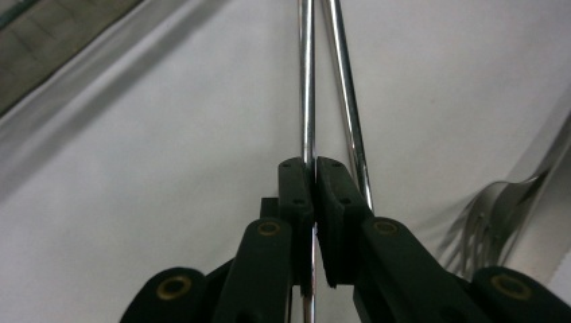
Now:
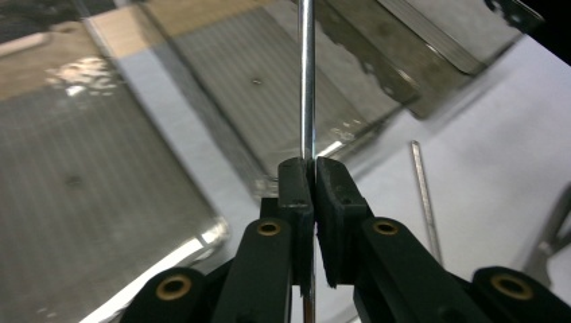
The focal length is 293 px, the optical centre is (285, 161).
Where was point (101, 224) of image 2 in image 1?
out of view
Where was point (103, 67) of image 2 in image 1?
out of view
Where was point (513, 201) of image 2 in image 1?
[533, 37]
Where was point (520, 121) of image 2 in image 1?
out of view
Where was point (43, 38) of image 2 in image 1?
out of view
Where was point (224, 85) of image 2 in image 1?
out of view
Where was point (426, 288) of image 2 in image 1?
on the gripper
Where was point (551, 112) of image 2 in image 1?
out of view
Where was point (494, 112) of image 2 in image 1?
out of view
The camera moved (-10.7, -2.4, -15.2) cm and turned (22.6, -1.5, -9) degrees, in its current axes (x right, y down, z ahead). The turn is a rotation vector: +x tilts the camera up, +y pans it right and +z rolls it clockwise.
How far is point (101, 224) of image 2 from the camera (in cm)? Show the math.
Match in image 1: out of view, so can't triangulate
Depth by eye ≈ 23.5 cm
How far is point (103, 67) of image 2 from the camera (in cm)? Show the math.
Match in image 1: out of view, so can't triangulate
Depth by eye ≈ 30.0 cm
